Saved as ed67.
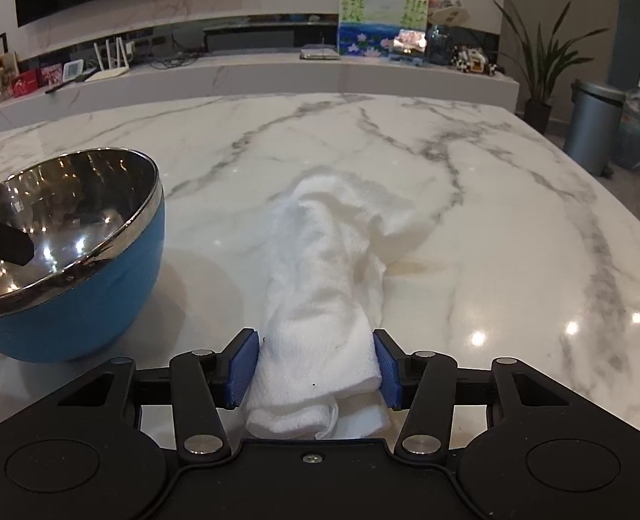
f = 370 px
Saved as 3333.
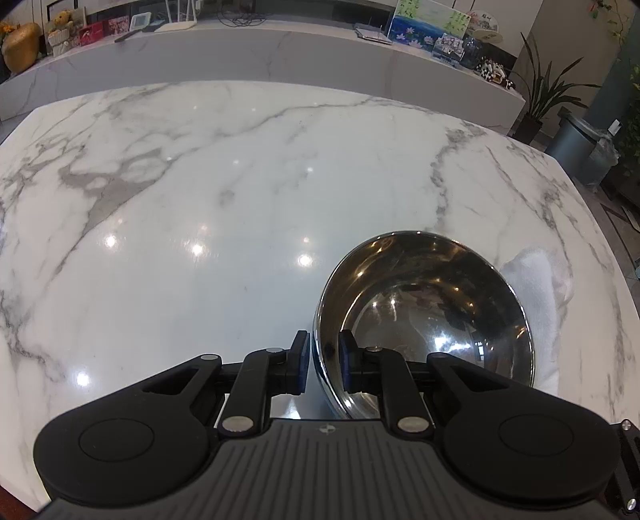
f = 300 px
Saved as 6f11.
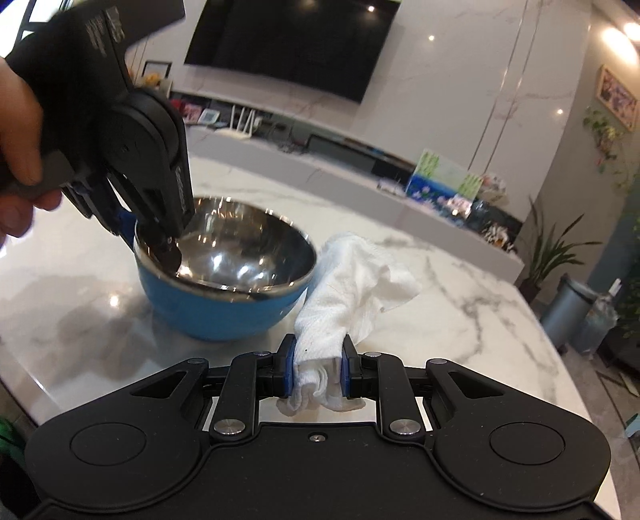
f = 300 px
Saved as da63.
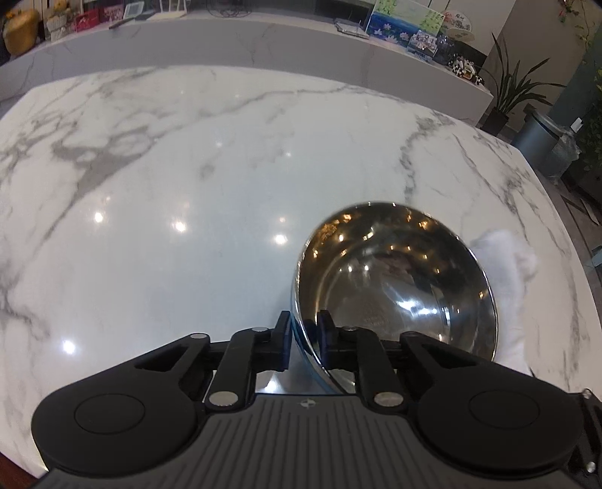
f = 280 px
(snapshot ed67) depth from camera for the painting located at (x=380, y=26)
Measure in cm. approximately 134.0 centimetres
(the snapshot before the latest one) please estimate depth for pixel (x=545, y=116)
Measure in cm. approximately 120.5 centimetres
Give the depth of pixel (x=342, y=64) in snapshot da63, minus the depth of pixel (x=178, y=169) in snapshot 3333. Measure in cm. 85.1 centimetres
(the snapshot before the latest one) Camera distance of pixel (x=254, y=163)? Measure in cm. approximately 147.1 centimetres
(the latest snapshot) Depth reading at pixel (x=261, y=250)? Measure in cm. approximately 21.2 centimetres
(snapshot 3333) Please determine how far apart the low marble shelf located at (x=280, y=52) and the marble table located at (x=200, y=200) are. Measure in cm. approximately 117.0 centimetres
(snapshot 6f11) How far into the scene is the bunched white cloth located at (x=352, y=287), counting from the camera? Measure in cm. approximately 15.6 centimetres
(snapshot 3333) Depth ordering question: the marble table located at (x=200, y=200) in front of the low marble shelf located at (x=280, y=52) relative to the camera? yes
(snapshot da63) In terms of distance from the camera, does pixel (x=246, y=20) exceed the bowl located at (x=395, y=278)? yes
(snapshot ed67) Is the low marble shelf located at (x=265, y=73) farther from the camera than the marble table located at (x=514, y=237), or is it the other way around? the low marble shelf
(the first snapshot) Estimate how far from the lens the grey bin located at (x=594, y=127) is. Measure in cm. approximately 122.3 centimetres
